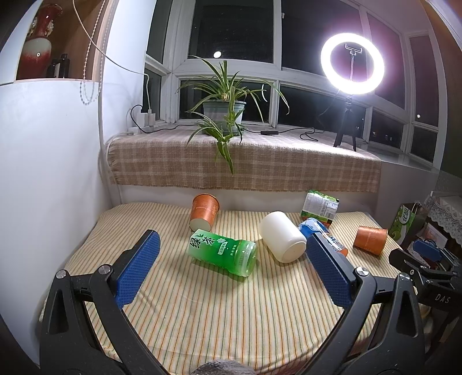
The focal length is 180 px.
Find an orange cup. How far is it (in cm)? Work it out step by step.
Location: (204, 212)
Opposite edges: (191, 210), (217, 215)
Span in pixels = sqrt((217 - 191)^2 + (215 - 210)^2) = 26 px
Actual span: about 6.4 cm
Distance = focal length * actual span / span in pixels = 180 * 6.4 / 26 = 44.3 cm
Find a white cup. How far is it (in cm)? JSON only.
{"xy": [282, 240], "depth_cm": 31.3}
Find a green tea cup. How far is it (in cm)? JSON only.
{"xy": [222, 252], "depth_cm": 28.6}
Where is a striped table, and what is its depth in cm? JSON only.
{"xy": [231, 311], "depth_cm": 22.5}
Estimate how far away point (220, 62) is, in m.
1.00
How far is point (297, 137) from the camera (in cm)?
66.7
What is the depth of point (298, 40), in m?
0.93
